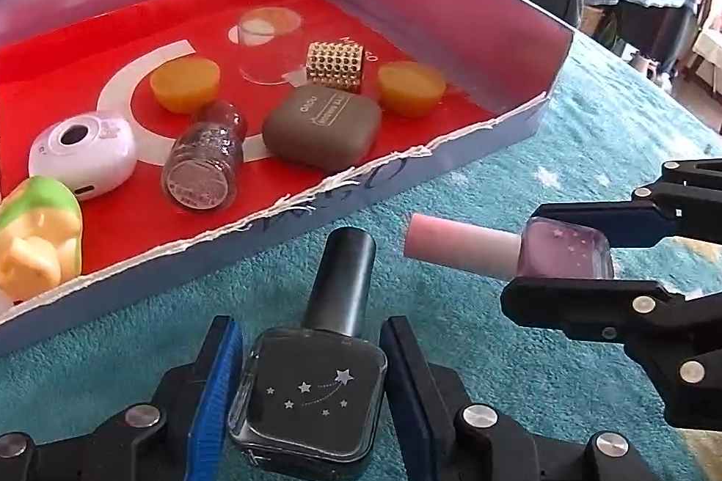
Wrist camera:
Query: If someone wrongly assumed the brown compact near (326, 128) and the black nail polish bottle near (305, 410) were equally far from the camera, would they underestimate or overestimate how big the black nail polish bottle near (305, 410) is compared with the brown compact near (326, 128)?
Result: overestimate
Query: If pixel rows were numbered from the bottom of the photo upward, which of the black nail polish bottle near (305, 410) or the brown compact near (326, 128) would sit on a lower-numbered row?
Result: the black nail polish bottle
